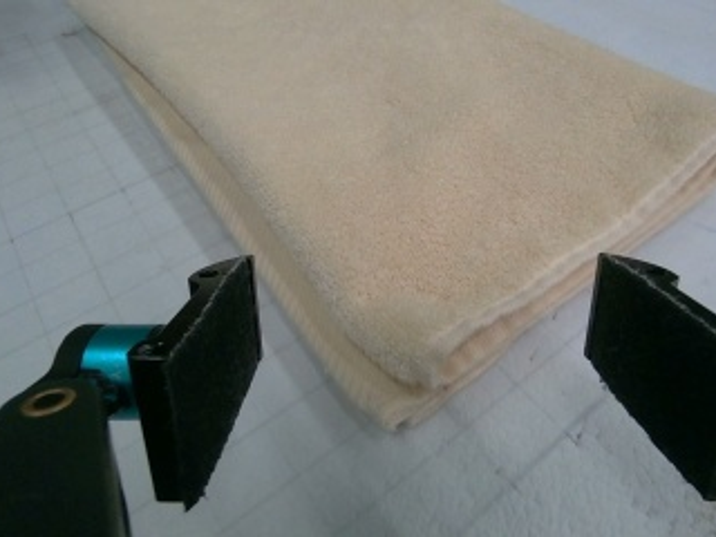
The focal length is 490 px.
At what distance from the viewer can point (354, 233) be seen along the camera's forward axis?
0.542ft

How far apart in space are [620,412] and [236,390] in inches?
4.70

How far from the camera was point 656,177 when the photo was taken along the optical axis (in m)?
0.172

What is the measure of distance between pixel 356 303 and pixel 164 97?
0.169 metres

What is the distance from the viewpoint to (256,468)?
0.142 m

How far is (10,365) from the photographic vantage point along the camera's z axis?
170 mm

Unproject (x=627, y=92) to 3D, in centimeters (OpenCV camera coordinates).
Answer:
(11.6, -7.5, 20.4)

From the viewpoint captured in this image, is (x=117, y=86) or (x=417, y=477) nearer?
(x=417, y=477)

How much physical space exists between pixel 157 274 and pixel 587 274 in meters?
0.159

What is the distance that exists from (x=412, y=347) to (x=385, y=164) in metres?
0.083

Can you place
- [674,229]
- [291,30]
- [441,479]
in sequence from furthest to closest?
1. [291,30]
2. [674,229]
3. [441,479]

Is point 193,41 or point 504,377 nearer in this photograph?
point 504,377

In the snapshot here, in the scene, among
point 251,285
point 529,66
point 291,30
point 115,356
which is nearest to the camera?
point 115,356

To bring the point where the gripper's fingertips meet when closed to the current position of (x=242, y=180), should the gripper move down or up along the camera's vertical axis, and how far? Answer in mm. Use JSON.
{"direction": "up", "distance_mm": 41}

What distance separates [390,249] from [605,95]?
0.127 meters

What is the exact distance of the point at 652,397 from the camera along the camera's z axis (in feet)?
0.270

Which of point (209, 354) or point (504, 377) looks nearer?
point (209, 354)

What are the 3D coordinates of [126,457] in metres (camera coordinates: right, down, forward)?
(-0.066, 0.054, 0.141)

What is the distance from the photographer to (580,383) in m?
0.153

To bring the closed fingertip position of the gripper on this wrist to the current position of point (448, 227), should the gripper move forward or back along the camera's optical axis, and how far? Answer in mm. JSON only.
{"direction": "forward", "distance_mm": 54}

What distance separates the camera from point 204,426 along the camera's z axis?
0.077 m

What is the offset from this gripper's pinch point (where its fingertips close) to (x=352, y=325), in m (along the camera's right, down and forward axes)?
(-0.014, 0.011, 0.034)

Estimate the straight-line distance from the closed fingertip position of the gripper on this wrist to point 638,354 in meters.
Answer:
0.047

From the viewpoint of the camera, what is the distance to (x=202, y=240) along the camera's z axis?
200 mm

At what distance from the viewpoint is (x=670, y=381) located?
0.257 feet

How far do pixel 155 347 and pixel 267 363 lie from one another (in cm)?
9.6

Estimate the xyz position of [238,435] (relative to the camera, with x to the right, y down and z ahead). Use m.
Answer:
(-0.036, 0.051, 0.149)
